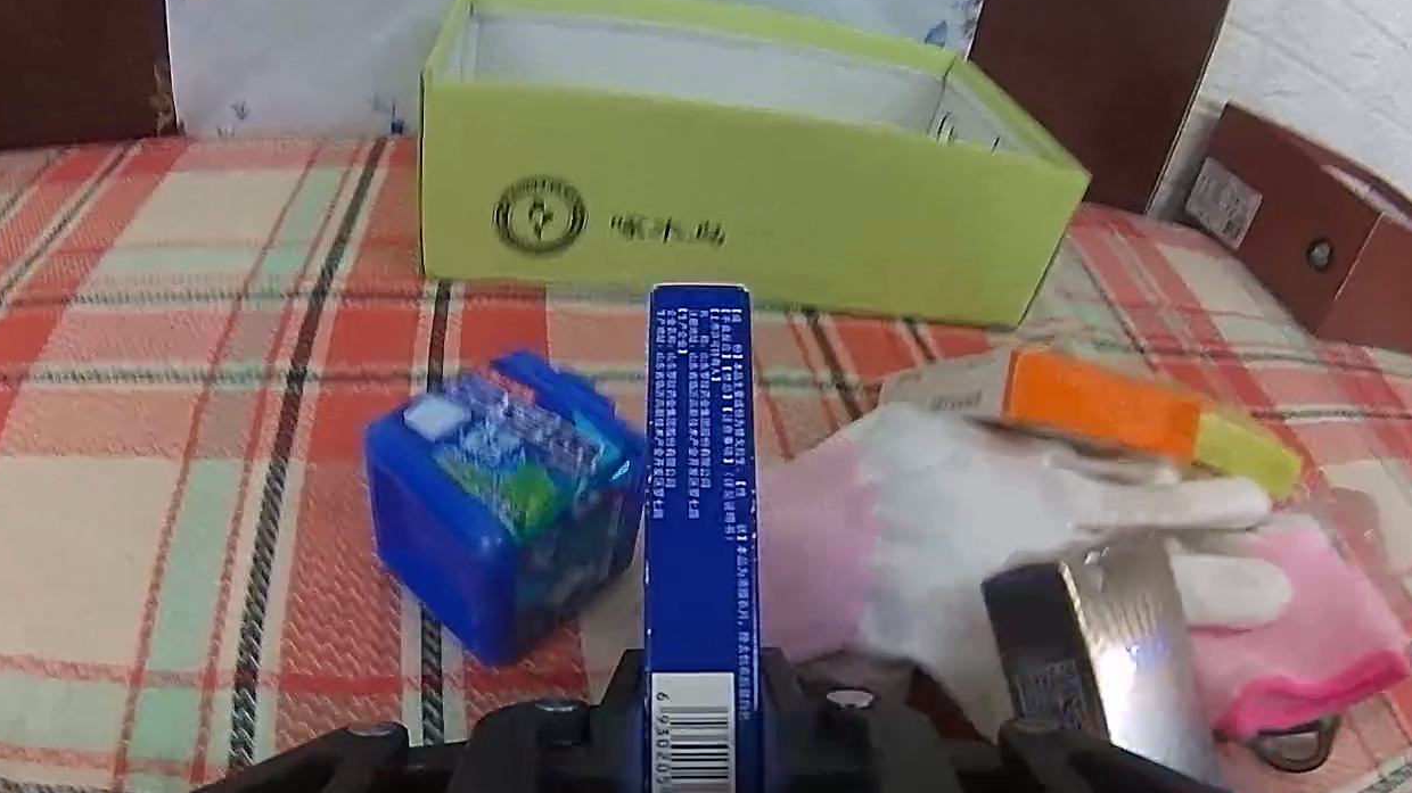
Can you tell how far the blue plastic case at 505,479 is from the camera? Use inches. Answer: Looks like 7.6 in.
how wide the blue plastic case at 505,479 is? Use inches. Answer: Maybe 2.9 in.
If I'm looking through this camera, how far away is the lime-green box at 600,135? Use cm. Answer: 28.6 cm or so.
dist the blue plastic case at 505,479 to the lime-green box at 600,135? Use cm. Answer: Roughly 15.2 cm in a straight line.
